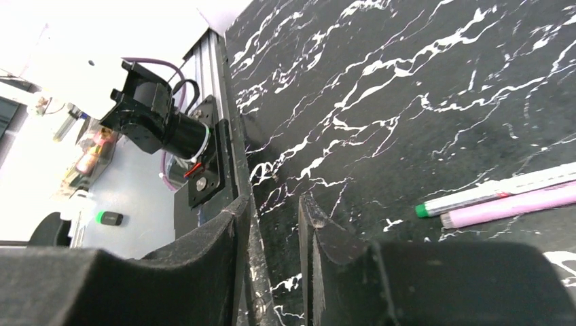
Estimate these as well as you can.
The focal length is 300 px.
Q1. The marker @ (x=492, y=190) sideways from the fingers: how far? In cm, please. Just the number. Positive means left.
A1. -13.6

Q2. Would a move to the left bring the gripper in line with the pink pen @ (x=555, y=196)? Write 1 for yes and 0 for no.
A2. 0

Q3. How far forward must the end effector still travel before its fingertips come level with the marker @ (x=492, y=190)? In cm, please. Just the number.
A3. 2.1

Q4. How far forward is the pink pen @ (x=555, y=196), measured from the fingertips along where the gripper points? In cm, please. Just the number.
A4. 0.6

